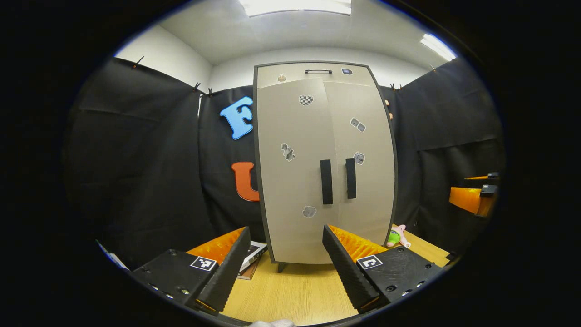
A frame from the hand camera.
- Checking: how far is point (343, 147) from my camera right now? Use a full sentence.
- In this image, the depth of point (343, 147) is roughly 15.8 inches.
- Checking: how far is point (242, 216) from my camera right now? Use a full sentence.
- In this image, the depth of point (242, 216) is roughly 36.9 inches.
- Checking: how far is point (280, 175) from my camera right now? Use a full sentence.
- In this image, the depth of point (280, 175) is roughly 16.6 inches.
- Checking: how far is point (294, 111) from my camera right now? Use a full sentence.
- In this image, the depth of point (294, 111) is roughly 16.2 inches.
